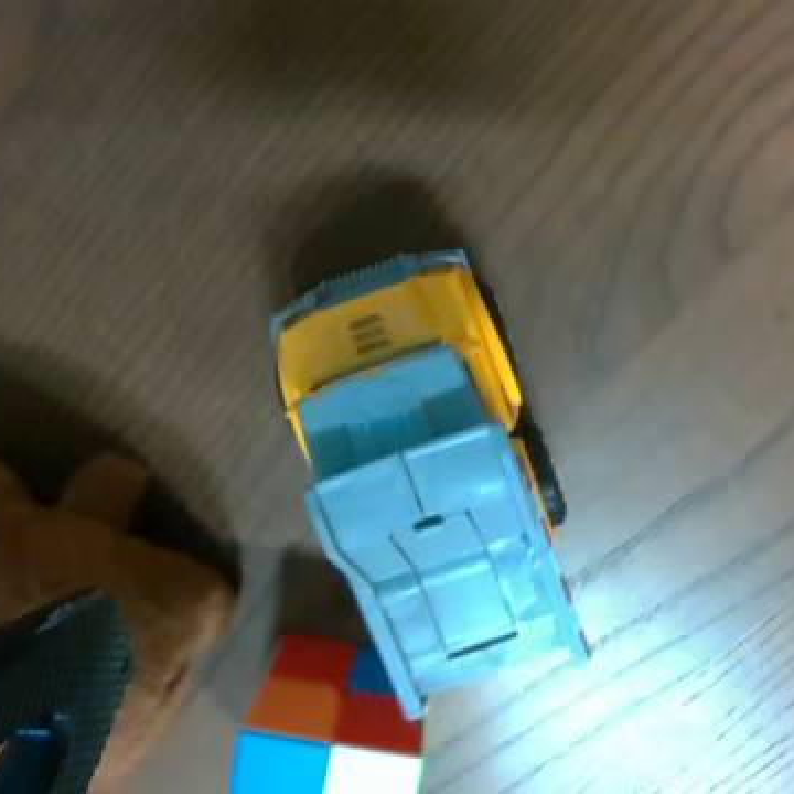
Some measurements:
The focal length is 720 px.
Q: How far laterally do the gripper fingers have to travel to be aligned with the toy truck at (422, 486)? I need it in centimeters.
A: Close to 0.7cm left.
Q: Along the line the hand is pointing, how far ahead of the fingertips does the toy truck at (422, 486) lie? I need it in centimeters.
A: Roughly 5.7cm.
